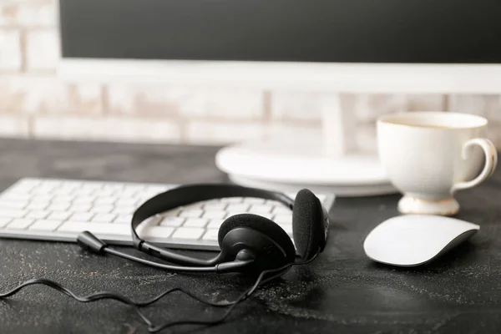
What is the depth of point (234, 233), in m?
0.988
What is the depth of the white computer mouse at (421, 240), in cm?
103.7
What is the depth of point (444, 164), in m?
1.137
